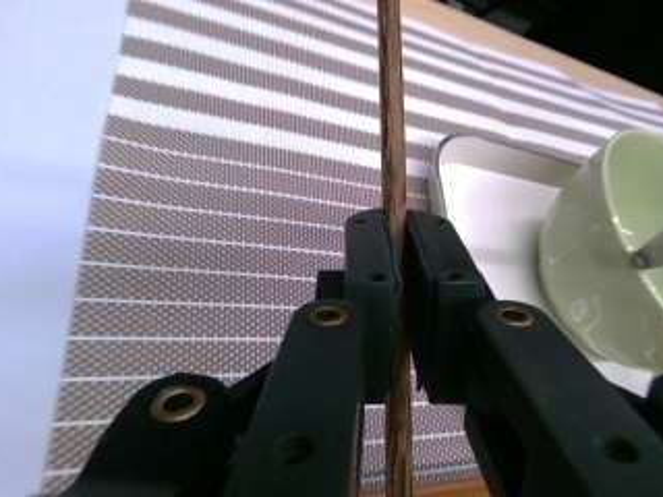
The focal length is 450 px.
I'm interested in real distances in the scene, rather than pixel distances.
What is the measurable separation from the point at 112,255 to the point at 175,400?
109 mm

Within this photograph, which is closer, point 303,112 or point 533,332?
point 533,332

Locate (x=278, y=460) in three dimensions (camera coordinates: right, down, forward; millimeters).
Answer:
(-6, 23, 48)

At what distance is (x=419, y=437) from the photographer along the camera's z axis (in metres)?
0.17

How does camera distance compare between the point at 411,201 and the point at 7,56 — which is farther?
the point at 411,201

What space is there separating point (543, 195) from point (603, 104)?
0.529 feet

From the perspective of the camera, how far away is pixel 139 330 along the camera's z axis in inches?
5.92

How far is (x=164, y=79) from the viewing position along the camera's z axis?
19.5cm

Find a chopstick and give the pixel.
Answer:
(390, 125)

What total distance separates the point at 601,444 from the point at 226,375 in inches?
5.08

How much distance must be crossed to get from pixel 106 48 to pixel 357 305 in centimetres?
16.9

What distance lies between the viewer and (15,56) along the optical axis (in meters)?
0.17

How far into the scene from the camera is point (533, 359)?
2.39 inches

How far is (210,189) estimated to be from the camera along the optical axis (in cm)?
18.3

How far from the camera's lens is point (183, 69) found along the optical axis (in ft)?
0.66

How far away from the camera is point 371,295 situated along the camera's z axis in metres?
0.08

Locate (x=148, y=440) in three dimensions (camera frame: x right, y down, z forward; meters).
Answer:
(-0.021, 0.022, 0.054)

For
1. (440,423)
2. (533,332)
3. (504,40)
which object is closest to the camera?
(533,332)
